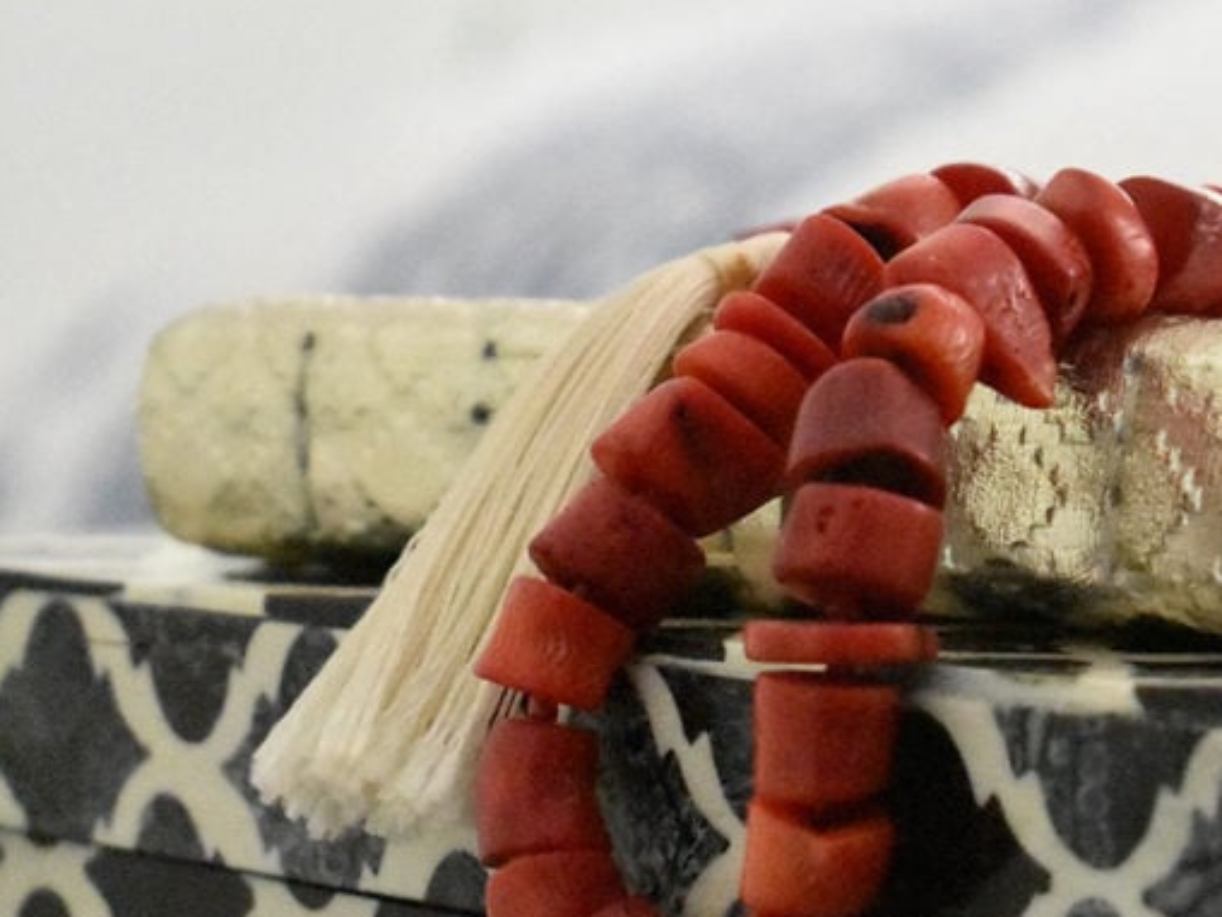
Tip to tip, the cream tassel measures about 4.4 inches.
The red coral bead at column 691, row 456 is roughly 1.0 inches across.
